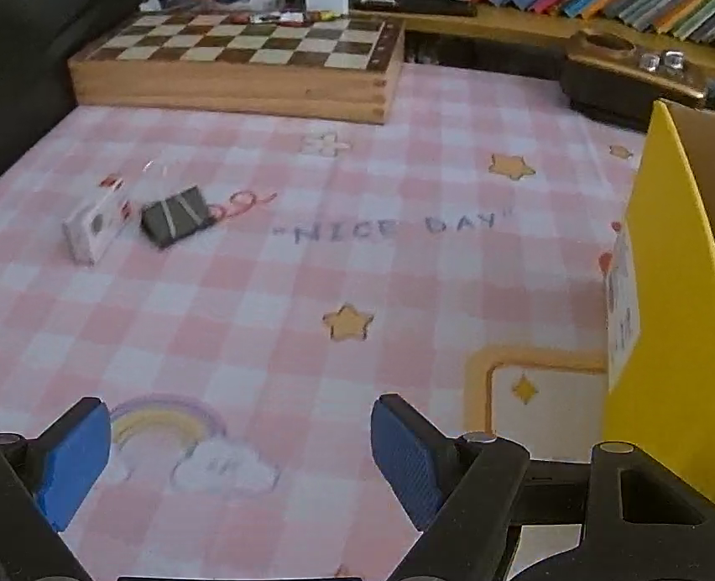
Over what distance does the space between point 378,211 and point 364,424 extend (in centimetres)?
16.8

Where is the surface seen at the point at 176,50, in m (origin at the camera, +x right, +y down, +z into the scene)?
(-0.153, -0.210, 0.504)

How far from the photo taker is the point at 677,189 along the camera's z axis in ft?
0.779

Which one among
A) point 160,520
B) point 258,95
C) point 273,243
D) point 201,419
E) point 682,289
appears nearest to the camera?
point 682,289

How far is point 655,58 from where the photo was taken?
0.477m

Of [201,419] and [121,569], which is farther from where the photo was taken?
[201,419]

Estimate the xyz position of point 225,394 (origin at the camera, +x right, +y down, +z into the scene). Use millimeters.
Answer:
(-62, 50, 292)

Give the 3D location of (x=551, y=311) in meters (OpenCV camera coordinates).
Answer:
(0.110, 0.012, 0.342)

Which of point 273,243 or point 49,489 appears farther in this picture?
point 273,243

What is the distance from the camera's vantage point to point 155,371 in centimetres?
30.0

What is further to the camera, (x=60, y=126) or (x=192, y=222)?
(x=60, y=126)

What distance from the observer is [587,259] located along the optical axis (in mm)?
377

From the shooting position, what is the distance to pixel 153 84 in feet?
1.644

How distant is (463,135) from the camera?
48.7cm

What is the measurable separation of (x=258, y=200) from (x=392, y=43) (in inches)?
8.12

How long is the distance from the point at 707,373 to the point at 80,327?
0.298 m

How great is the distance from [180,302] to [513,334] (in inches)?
7.17

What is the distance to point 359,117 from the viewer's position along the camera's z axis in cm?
49.3

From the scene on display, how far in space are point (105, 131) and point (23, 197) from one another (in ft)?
0.346

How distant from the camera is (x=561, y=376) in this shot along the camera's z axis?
1.009 feet

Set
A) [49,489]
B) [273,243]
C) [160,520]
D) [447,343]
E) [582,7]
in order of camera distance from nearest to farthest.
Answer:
[49,489] → [160,520] → [447,343] → [273,243] → [582,7]

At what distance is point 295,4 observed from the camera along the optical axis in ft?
2.268

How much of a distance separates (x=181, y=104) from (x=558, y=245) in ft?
1.086
